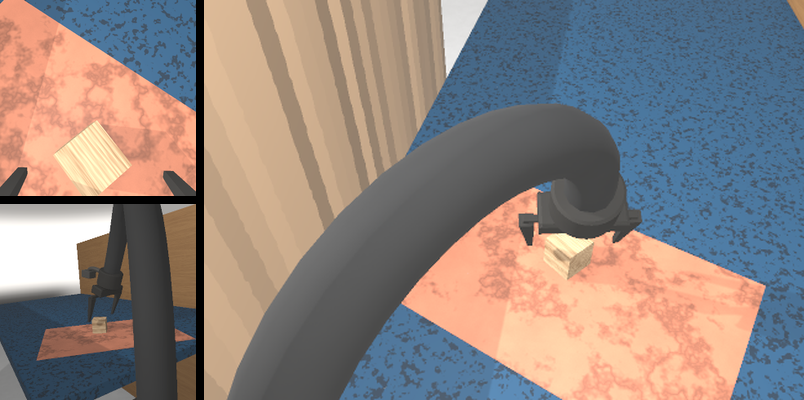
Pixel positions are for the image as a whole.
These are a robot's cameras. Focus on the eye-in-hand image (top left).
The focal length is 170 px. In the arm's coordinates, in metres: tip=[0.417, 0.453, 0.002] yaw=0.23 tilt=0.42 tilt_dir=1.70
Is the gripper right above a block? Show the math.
Block: pixel (92, 160)
Going straight down, the gripper lands at: (94, 170)
Offset right in the image ≈ -0.001 m
Offset up in the image ≈ 0.007 m
Image right, in the arm's axes = (cos(yaw), sin(yaw)) = (cos(0.23), sin(0.23)) = (0.974, 0.228)
Image up, in the arm's axes = (-sin(yaw), cos(yaw)) = (-0.228, 0.974)
Move = offset right × image right + offset up × image up = -0.001 × (0.974, 0.228) + 0.007 × (-0.228, 0.974) = (-0.003, 0.007) m
Target = tip + move = (0.417, 0.453) + (-0.003, 0.007) = (0.414, 0.460) m
Length of the move = √((-0.003)² + 0.007²) = 0.008 m
Lined up (within 0.02 m)? 0.008 < 0.02, so yes
